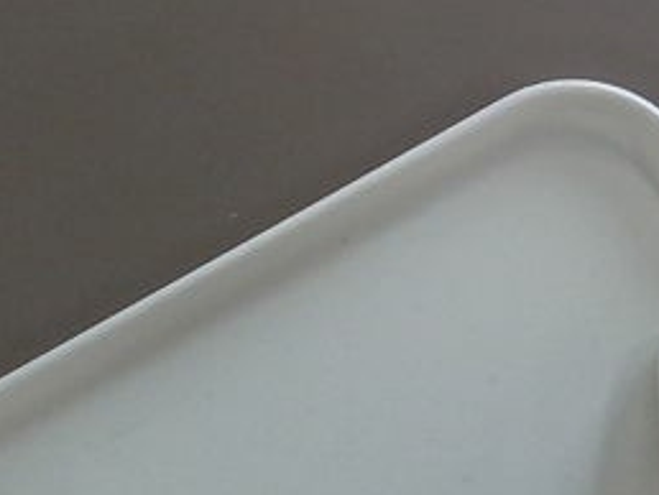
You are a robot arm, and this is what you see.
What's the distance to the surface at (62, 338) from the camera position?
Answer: That's 0.285 m.
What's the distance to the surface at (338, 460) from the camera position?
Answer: That's 0.281 m.
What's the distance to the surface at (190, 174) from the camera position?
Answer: That's 0.289 m.
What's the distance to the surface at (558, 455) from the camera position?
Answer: That's 0.282 m.
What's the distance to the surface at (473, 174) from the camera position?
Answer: That's 0.288 m.
